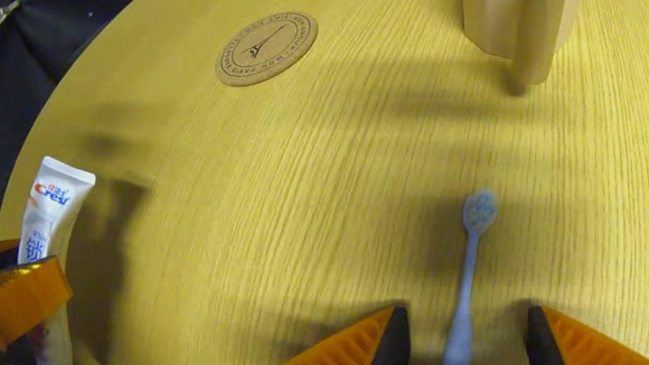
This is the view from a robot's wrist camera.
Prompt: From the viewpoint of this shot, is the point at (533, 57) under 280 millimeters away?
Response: yes

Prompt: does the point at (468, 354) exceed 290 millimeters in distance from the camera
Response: no

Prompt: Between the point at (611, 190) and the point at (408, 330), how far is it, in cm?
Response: 12.6 centimeters

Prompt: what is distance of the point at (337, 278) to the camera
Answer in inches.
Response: 6.7 inches

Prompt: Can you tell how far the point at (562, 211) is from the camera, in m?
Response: 0.141 meters

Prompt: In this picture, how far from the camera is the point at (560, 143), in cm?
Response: 15.6 centimeters

